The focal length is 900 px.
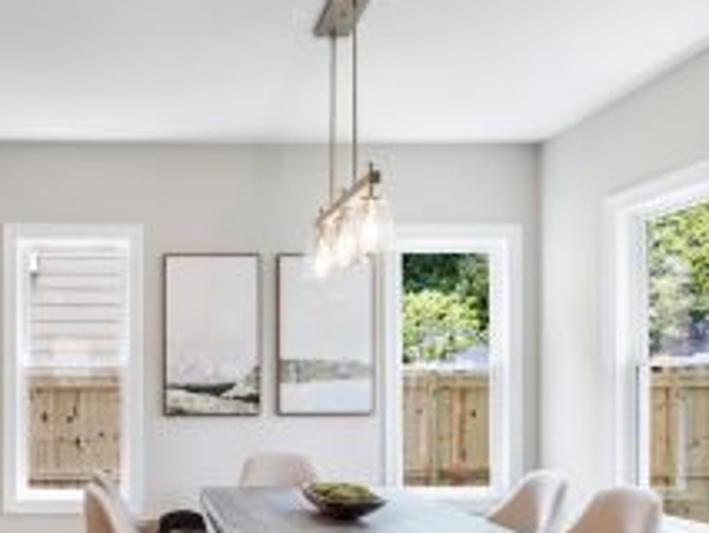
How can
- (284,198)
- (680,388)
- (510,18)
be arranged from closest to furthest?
(510,18), (680,388), (284,198)

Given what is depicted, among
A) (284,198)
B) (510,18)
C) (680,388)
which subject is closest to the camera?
(510,18)

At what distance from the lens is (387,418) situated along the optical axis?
525 centimetres

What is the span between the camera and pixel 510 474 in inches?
213

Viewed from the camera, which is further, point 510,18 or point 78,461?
point 78,461

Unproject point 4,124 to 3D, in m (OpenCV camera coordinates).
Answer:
(-1.82, -0.74, 4.59)

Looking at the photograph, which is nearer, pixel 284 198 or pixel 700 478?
pixel 700 478

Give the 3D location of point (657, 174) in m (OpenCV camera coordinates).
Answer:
(1.29, -0.36, 4.62)

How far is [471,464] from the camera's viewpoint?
5428mm

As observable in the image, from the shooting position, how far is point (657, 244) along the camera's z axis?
15.7 feet

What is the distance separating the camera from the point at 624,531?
10.7 feet

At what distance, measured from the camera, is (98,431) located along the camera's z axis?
16.2 feet

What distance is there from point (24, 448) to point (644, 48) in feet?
11.6

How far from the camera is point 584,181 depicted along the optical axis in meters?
5.24

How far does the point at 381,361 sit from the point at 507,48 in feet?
6.21

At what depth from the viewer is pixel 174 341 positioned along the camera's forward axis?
16.4ft

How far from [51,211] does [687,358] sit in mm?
3241

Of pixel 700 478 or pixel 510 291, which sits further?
pixel 510 291

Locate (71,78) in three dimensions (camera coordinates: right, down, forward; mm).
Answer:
(-1263, -827, 3996)

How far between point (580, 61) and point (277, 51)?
133 cm

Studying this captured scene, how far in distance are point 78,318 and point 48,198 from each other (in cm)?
69

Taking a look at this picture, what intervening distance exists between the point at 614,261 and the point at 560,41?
1255mm

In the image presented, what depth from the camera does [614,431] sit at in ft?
15.6
